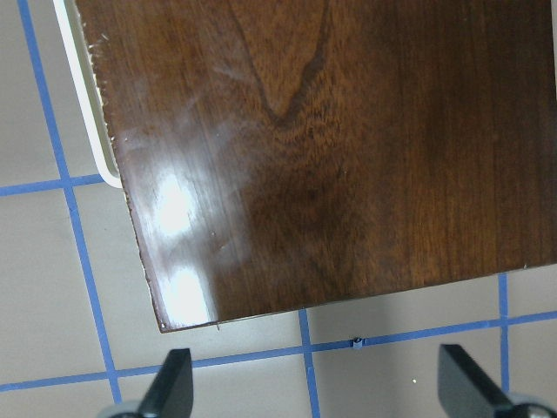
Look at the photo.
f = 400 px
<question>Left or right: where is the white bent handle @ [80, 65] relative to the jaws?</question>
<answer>left</answer>
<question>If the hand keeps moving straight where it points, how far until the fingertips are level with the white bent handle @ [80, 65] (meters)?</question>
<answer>~0.134 m</answer>
